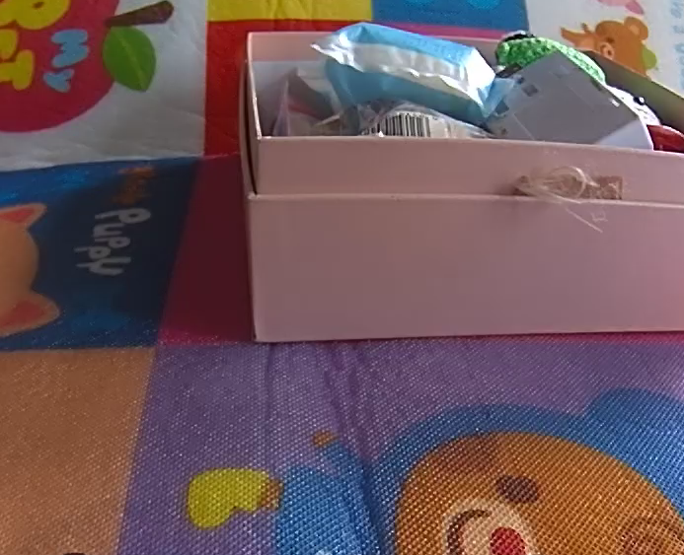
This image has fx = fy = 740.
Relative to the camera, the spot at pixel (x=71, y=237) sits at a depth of 12 inches.
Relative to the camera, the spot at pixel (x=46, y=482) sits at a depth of 7 inches.
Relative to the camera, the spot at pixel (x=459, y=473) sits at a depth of 7 inches.
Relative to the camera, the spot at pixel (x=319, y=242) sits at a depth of 9 inches.
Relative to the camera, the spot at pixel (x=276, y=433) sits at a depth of 8 inches.
